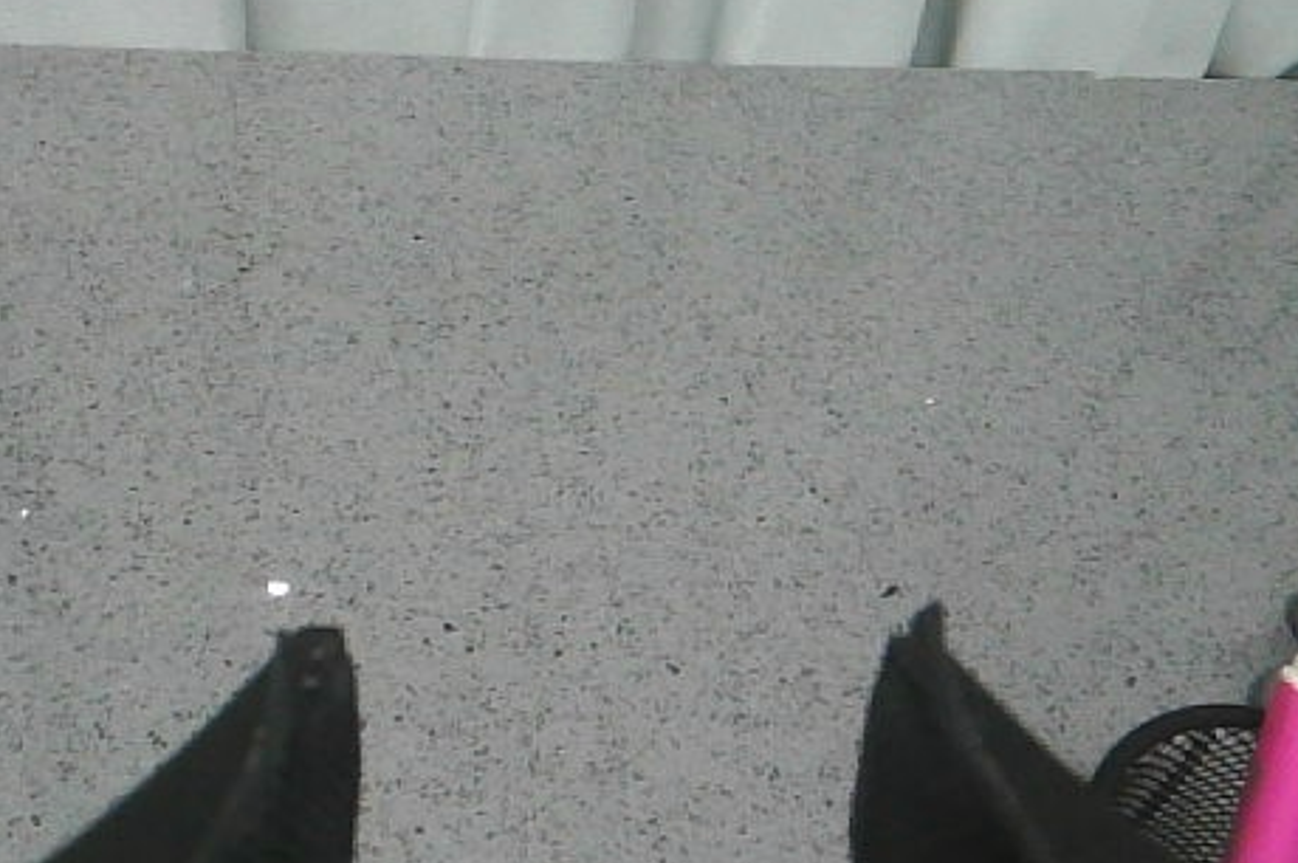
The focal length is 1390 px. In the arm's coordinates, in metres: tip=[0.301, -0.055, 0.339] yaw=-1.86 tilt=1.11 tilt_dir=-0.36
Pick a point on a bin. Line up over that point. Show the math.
Bin: at (1161, 731)
Going straight down, the gripper lands: below the image
Gap right in the image ~ 0.137 m
Gap up in the image ~ 0.083 m
Image right, in the arm's axes = (cos(yaw), sin(yaw)) = (cos(-1.86), sin(-1.86)) = (-0.285, -0.958)
Image up, in the arm's axes = (-sin(yaw), cos(yaw)) = (0.958, -0.285)
Move = gap right * image right + gap up * image up = 0.137 * (-0.285, -0.958) + 0.083 * (0.958, -0.285) = (0.040, -0.155) m
Goal = tip + move = (0.301, -0.055) + (0.040, -0.155) = (0.341, -0.210) m
Length of the move = sqrt(0.040**2 + (-0.155)**2) = 0.160 m
Lined up to begin with (within 0.02 m)? 0.160 >= 0.02, so no
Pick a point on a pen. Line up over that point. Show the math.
Pen: at (1282, 802)
Going straight down, the gripper lands: below the image
Gap right in the image ~ 0.156 m
Gap up in the image ~ 0.067 m
Image right, in the arm's axes = (cos(yaw), sin(yaw)) = (cos(-1.86), sin(-1.86)) = (-0.285, -0.958)
Image up, in the arm's axes = (-sin(yaw), cos(yaw)) = (0.958, -0.285)
Move = gap right * image right + gap up * image up = 0.156 * (-0.285, -0.958) + 0.067 * (0.958, -0.285) = (0.020, -0.169) m
Goal = tip + move = (0.301, -0.055) + (0.020, -0.169) = (0.321, -0.224) m
Length of the move = sqrt(0.020**2 + (-0.169)**2) = 0.170 m
Lined up to begin with (within 0.02 m)? 0.170 >= 0.02, so no
